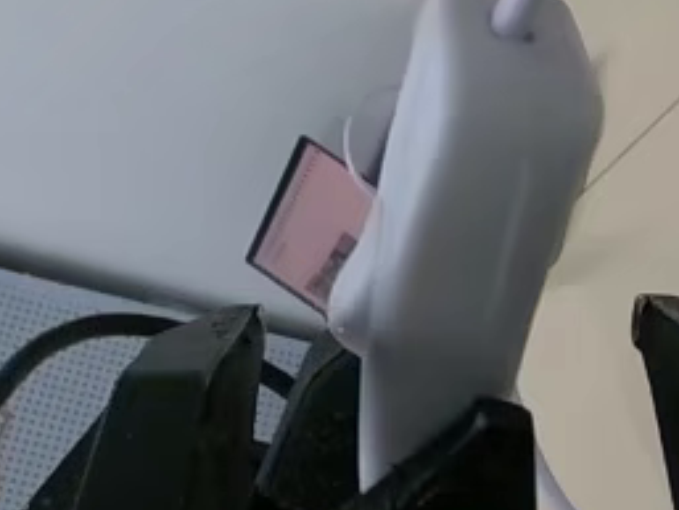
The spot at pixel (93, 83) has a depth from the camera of 96 cm.
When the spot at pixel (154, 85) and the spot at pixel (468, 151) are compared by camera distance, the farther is the spot at pixel (154, 85).
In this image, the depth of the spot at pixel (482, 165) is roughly 8 cm.
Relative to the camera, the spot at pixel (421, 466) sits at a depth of 9 cm.
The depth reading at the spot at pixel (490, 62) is 8 cm.
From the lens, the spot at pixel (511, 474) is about 8 cm away.
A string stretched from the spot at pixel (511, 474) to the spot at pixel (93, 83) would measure 93 cm.
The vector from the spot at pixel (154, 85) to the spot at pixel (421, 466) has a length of 90 cm.
